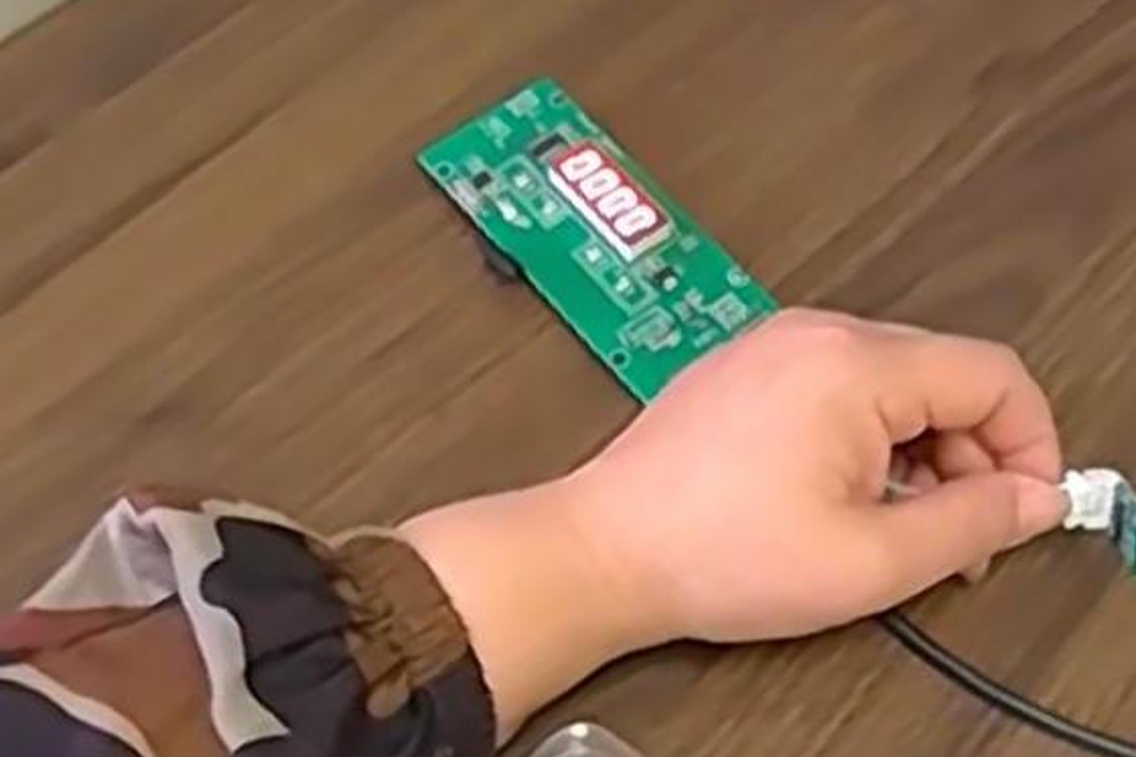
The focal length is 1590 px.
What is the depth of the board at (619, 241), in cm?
43.2
